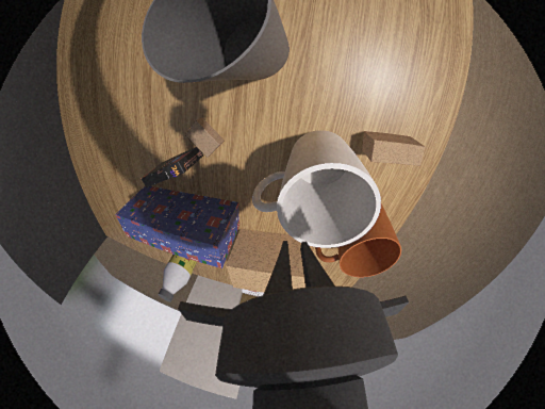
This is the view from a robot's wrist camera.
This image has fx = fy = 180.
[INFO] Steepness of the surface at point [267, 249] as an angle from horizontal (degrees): 90
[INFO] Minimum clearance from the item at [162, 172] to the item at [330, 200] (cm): 10
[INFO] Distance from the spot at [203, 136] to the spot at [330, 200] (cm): 20
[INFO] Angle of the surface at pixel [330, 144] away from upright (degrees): 2
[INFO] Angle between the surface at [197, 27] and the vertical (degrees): 1
